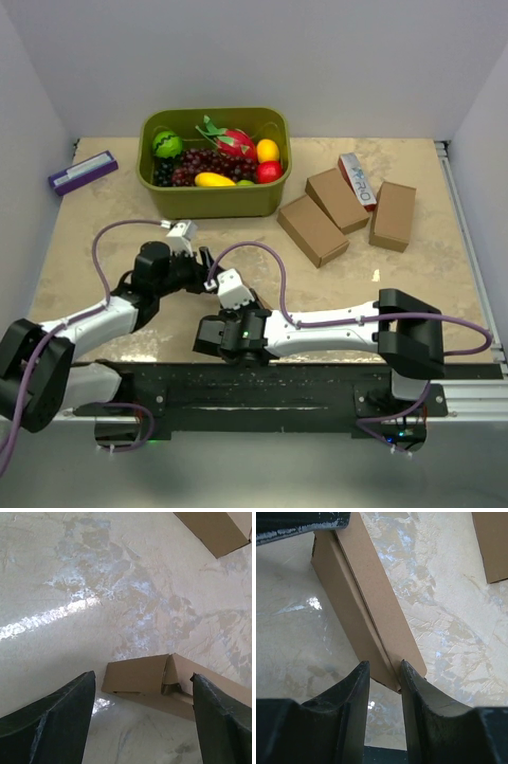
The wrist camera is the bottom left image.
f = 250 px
Q: How much distance separates the camera from the box seen at (140, 676)?
[A] 3.5 inches
[B] 1.7 inches
[C] 0.9 inches
[D] 6.9 inches
A: [D] 6.9 inches
Q: point (113, 741) or point (156, 683) nearer to camera
[A] point (156, 683)
[B] point (113, 741)
A: [A] point (156, 683)
Q: Let me know whether point (200, 619) is farther from the camera than 20 inches.
[A] No
[B] Yes
A: [A] No
